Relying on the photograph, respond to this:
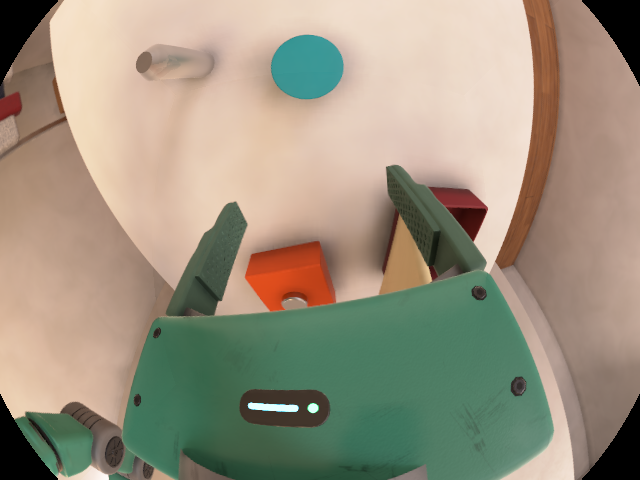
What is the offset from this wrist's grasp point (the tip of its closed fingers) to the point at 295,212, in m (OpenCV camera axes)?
(-0.026, -0.006, 0.133)

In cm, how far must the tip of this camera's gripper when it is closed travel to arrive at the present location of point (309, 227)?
15.0

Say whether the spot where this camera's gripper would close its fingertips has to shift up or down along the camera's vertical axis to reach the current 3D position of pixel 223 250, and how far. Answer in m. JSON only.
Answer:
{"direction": "down", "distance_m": 0.036}

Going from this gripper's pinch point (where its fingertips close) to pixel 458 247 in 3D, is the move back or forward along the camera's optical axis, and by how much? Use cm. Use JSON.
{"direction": "back", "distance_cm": 7.7}

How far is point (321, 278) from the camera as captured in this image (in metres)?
0.286

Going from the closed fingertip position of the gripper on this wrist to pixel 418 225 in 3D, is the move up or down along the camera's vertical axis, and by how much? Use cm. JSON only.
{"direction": "down", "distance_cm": 2.3}

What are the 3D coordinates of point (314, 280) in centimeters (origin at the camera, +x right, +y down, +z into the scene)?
(-0.7, 5.5, 28.8)

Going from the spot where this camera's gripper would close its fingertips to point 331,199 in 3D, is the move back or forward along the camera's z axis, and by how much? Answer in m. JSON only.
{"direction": "forward", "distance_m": 0.122}

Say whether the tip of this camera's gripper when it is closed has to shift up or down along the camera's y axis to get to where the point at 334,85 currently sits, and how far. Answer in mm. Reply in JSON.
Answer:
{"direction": "up", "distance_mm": 90}

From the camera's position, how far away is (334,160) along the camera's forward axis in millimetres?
232

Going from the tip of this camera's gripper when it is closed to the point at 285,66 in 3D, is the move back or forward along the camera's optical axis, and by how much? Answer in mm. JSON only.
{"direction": "back", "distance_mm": 19}

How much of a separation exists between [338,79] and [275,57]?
0.171 feet

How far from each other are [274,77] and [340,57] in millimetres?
53

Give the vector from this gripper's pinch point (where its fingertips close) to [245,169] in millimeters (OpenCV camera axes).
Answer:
(-82, -54, 91)

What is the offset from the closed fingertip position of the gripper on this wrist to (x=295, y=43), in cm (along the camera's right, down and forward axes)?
(-1.2, -11.7, -3.2)

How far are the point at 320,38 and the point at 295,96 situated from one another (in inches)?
2.09

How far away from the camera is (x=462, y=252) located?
64mm

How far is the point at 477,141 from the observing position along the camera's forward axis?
0.207m

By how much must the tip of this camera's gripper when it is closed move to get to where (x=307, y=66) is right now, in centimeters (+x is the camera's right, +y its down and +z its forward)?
(-0.4, -10.2, -1.8)

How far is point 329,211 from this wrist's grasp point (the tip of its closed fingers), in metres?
0.135
